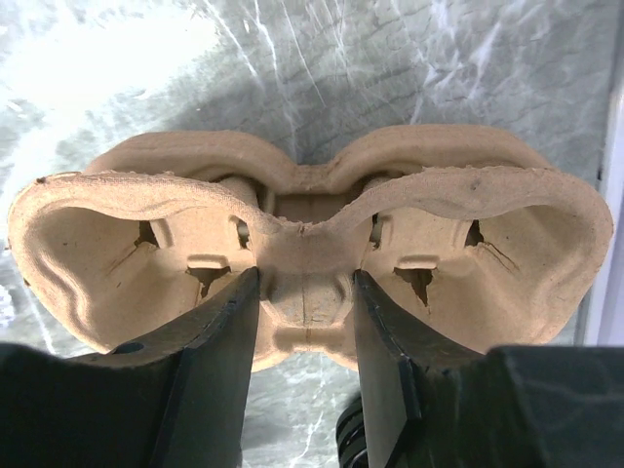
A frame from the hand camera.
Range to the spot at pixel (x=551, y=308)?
It's roughly 0.143 metres from the lens.

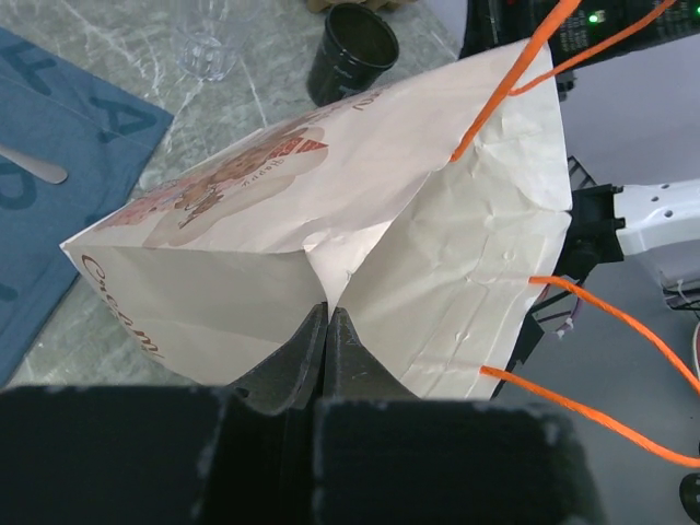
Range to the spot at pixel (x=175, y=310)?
It's roughly 0.232 metres from the lens.

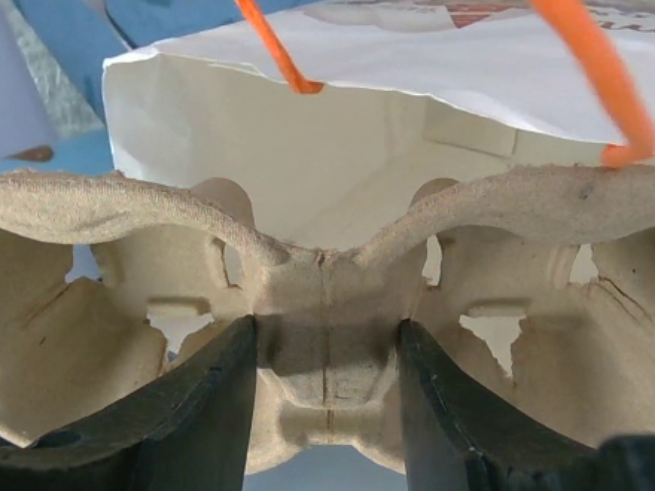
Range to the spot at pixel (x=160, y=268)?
It's roughly 0.167 metres from the lens.

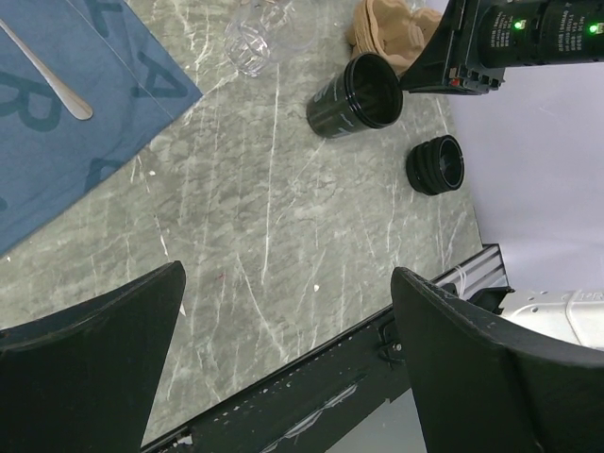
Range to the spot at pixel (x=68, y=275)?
It's roughly 0.328 metres from the lens.

